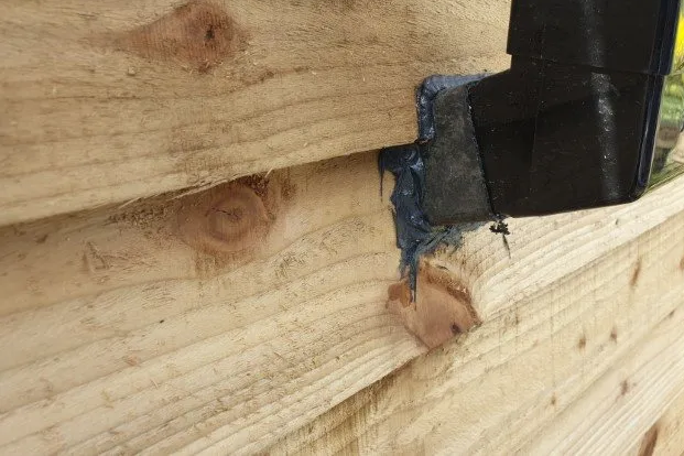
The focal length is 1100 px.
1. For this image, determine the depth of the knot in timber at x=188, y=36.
16.9 in
